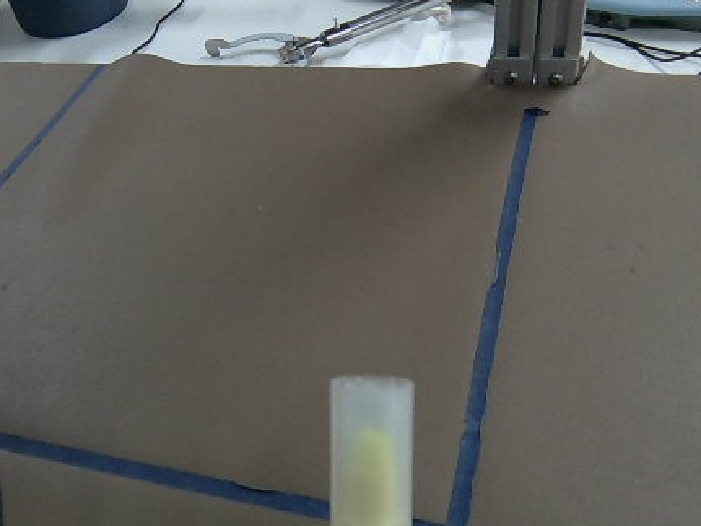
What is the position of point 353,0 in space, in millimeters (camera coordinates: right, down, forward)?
(3, -330, 973)

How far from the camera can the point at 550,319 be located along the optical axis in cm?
42.6

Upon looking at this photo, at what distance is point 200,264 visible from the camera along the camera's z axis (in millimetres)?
492

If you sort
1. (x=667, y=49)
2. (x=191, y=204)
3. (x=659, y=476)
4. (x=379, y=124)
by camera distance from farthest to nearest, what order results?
(x=667, y=49), (x=379, y=124), (x=191, y=204), (x=659, y=476)

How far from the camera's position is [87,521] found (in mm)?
363

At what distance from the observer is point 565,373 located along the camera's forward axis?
0.399 metres

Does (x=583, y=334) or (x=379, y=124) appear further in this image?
(x=379, y=124)

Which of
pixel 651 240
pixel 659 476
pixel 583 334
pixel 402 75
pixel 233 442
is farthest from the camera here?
pixel 402 75

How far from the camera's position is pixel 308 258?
48.6 centimetres

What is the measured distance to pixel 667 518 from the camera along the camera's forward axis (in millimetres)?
336

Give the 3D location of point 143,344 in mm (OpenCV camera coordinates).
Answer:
(-125, 49, 447)

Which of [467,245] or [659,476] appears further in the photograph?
[467,245]

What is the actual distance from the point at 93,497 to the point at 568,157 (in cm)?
37.3

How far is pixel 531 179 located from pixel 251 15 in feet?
1.939

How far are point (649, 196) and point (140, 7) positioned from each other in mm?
798

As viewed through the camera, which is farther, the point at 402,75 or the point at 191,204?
the point at 402,75

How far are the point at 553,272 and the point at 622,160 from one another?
0.385ft

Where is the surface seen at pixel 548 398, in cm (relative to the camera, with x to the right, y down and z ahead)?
(10.1, 6.9, 38.9)

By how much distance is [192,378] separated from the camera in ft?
1.387

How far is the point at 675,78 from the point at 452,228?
0.227 meters

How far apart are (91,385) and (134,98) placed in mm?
319

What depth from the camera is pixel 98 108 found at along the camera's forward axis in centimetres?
65.6

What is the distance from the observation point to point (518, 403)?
38.8 cm
